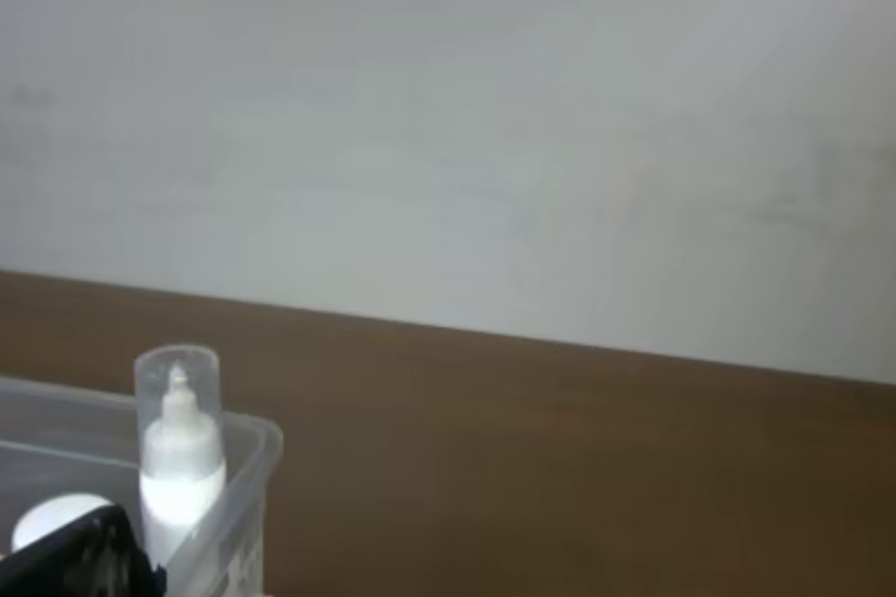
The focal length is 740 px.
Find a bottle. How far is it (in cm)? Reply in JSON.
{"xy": [186, 470], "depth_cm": 28.2}
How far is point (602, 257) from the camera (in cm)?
63.8
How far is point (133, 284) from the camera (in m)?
0.714
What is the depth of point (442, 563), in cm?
39.1
